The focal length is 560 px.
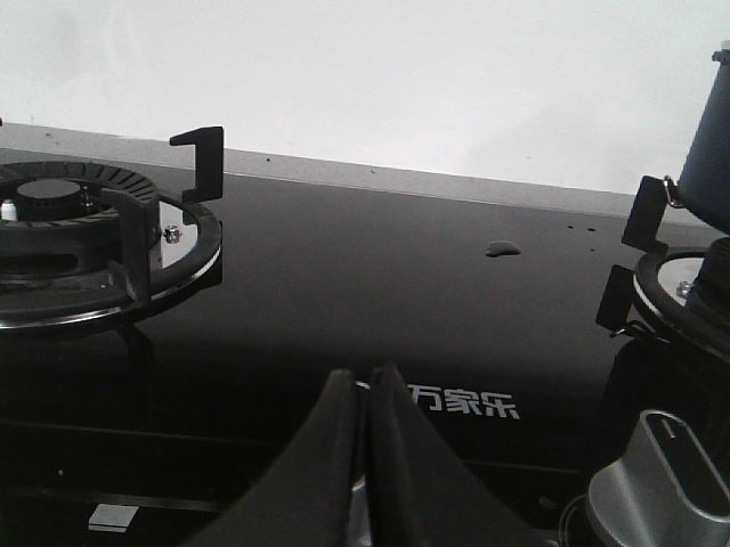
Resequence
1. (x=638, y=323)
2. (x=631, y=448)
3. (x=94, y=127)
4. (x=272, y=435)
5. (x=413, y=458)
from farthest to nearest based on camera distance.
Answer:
(x=94, y=127) → (x=638, y=323) → (x=272, y=435) → (x=631, y=448) → (x=413, y=458)

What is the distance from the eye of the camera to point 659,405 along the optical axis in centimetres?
25.4

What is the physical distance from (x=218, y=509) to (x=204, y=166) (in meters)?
0.251

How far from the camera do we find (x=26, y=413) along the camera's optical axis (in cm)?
21.2

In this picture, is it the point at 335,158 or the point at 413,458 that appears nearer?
the point at 413,458

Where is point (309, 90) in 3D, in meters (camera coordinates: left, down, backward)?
(0.053, -0.151, -0.532)

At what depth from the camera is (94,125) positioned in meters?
0.544

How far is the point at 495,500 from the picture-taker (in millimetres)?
61

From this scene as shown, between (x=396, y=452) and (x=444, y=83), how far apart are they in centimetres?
49.9

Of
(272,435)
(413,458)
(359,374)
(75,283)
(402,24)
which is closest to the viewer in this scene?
(413,458)

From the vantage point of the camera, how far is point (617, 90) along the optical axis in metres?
0.534

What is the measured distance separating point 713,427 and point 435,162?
0.369 meters

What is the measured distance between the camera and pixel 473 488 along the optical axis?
63 millimetres

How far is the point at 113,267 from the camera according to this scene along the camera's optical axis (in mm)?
278

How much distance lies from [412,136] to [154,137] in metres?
0.251

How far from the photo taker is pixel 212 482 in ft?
0.627

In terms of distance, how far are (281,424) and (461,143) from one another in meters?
0.400

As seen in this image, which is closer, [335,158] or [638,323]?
[638,323]

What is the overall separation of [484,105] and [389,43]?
0.351ft

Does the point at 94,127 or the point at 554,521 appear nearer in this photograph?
the point at 554,521

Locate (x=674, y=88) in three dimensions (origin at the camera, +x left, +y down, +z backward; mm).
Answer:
(-291, -153, -534)

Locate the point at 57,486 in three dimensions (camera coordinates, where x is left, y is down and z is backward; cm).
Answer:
(10.0, 7.6, -18.4)

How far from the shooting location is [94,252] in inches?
11.20
